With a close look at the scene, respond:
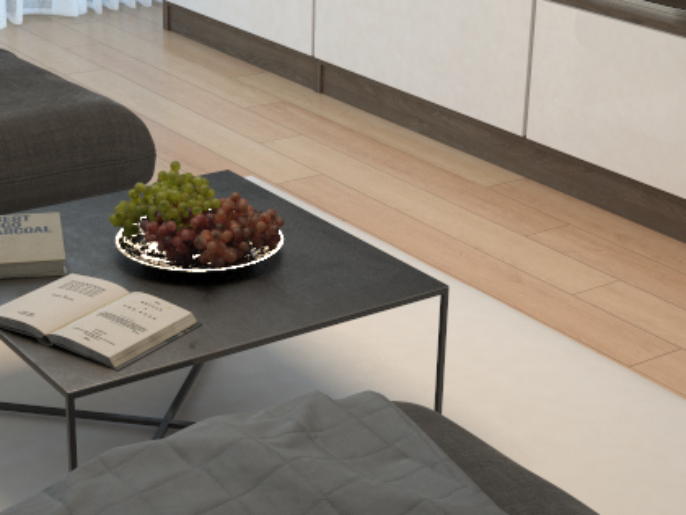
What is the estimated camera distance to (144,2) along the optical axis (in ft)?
18.8

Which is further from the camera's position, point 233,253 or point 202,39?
point 202,39

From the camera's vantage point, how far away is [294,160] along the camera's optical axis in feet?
13.4

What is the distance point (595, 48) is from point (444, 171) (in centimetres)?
59

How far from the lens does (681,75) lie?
3.42 meters

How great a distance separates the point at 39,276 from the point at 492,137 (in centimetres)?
194

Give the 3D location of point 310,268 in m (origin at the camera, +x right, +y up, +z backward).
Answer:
(-0.06, -0.02, -2.48)

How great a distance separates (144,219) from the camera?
253 cm

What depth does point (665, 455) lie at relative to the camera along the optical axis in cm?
258

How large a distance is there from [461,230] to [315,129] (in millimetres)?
891

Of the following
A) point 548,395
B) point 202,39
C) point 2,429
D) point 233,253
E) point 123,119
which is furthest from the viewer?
point 202,39

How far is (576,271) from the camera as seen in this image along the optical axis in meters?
3.38

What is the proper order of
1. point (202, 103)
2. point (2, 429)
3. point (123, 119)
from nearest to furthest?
point (2, 429), point (123, 119), point (202, 103)

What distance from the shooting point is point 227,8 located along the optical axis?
5.03m

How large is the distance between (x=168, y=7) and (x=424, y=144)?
1.60 m

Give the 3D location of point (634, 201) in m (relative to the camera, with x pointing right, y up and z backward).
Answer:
(0.74, 0.14, -3.67)

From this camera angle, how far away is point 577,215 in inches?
146

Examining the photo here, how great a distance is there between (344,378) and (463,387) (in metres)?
0.23

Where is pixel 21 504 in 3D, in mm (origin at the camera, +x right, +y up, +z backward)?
(-368, -283, -1657)

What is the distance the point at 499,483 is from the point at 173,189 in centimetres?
93

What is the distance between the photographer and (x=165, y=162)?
13.2 ft

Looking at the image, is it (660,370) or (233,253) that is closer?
(233,253)

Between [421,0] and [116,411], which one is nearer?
[116,411]
